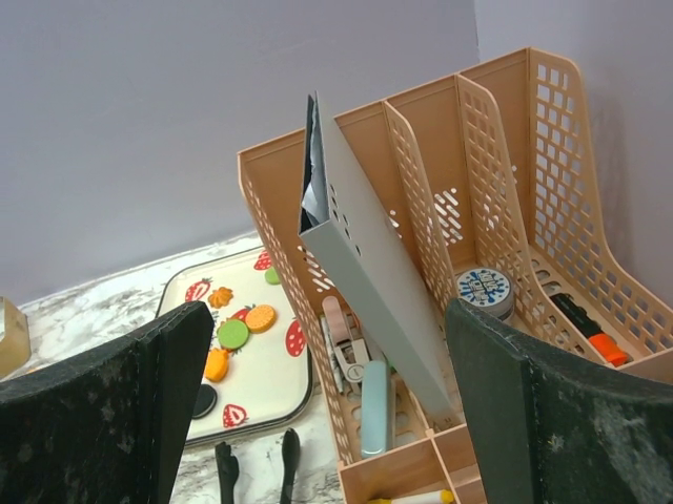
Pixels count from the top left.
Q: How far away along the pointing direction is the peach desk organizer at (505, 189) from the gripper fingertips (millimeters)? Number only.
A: 234
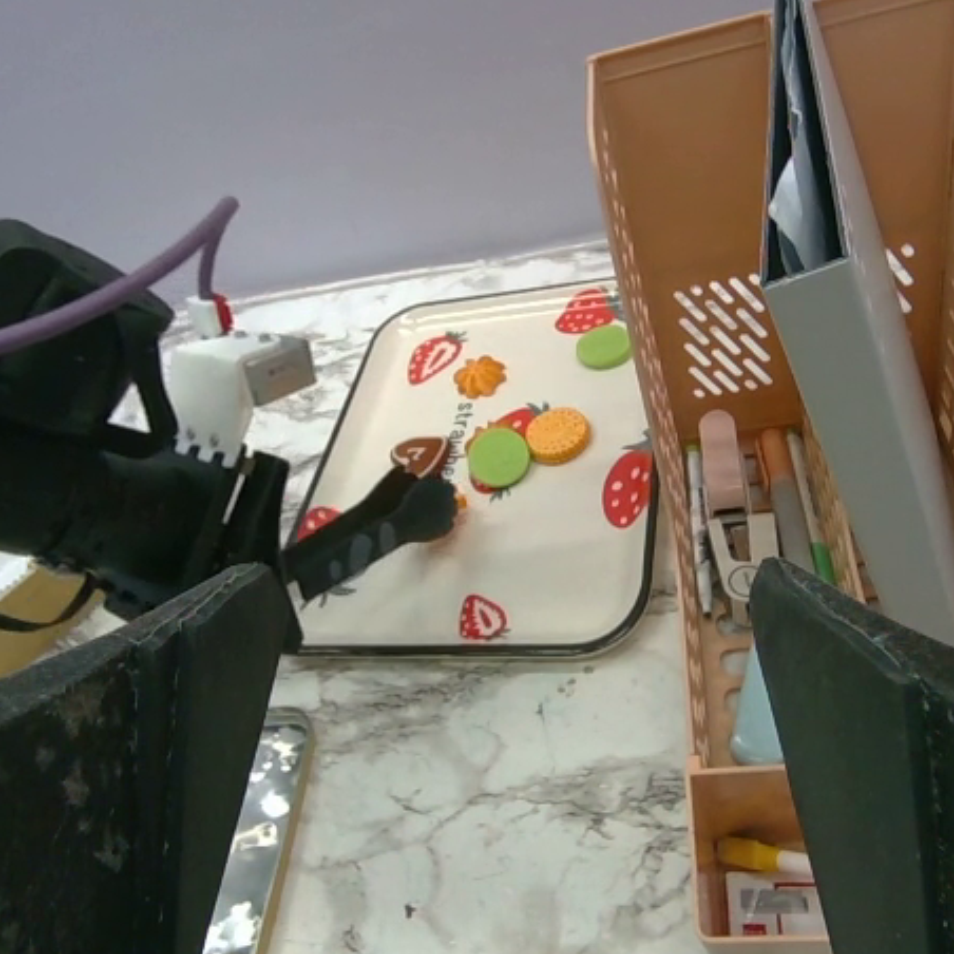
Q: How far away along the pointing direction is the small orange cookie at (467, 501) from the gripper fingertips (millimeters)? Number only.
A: 285
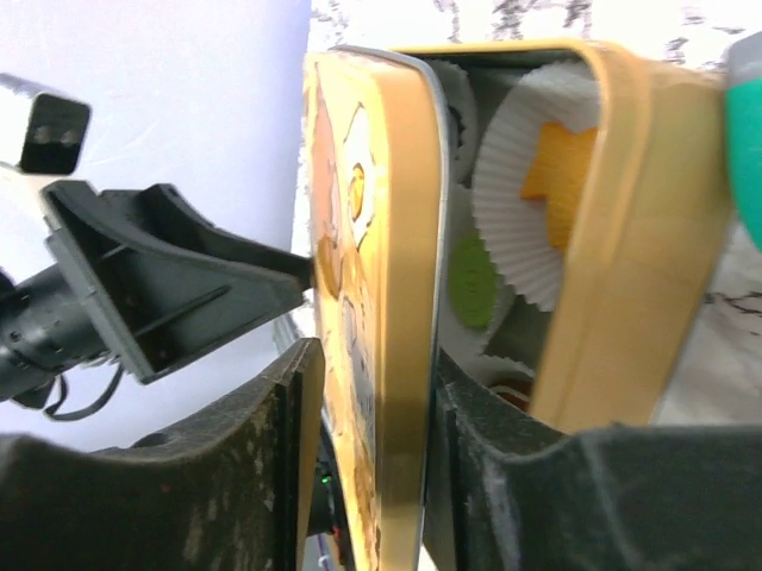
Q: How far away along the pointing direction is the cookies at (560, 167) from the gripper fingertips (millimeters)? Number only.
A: 53
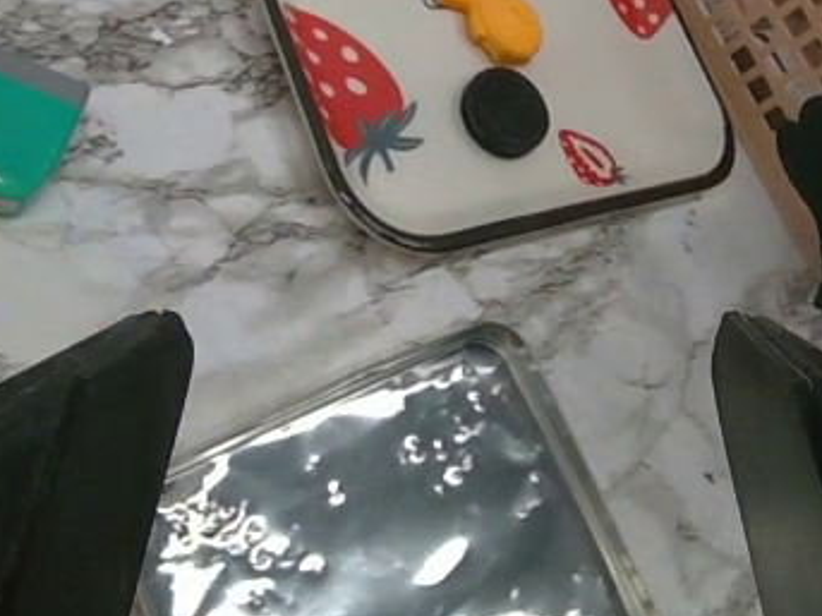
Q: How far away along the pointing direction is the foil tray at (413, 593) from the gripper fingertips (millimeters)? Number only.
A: 36
